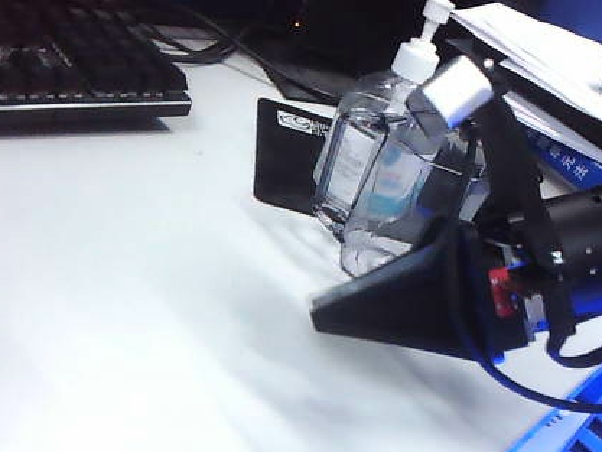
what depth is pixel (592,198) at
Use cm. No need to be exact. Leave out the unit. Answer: 29
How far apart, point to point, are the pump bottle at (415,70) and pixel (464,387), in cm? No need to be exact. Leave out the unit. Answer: 23
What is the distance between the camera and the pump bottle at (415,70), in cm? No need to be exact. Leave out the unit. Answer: 48
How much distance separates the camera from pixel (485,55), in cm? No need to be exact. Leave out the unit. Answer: 66
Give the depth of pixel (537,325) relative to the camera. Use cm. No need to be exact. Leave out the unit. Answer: 27
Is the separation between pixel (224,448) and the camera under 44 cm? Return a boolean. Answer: True
